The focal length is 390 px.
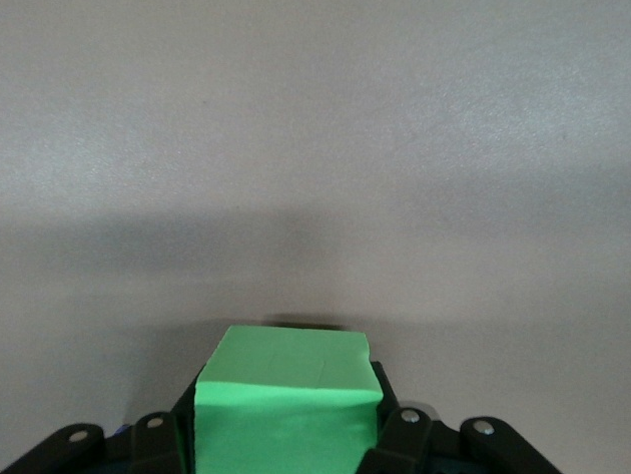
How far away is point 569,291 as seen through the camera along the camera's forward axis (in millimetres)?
183

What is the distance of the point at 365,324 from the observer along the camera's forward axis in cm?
19.0

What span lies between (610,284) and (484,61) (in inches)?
4.72

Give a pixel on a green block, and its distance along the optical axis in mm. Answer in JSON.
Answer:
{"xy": [286, 407], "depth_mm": 113}

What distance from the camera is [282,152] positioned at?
18.1 cm

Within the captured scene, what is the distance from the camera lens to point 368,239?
18.4 centimetres

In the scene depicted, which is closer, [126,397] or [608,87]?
[608,87]

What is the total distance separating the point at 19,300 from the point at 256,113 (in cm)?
15.7

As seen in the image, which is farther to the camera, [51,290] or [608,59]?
[51,290]

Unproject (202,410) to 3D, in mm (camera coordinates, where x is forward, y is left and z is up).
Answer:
(115, 34, -52)

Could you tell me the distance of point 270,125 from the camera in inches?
7.08

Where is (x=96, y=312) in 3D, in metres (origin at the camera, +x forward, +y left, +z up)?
(0.199, 0.113, -0.039)

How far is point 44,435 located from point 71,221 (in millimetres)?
121

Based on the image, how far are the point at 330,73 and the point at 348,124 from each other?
0.024m

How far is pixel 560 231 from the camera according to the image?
0.179 m

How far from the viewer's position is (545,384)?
190 millimetres

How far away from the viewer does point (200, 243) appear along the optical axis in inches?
7.45
